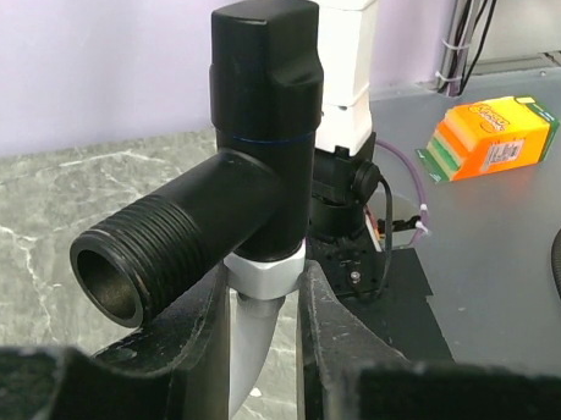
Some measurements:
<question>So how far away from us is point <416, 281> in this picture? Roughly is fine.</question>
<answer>51 cm</answer>
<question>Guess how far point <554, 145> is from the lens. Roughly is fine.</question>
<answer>66 cm</answer>
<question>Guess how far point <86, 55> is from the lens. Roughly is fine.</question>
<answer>68 cm</answer>
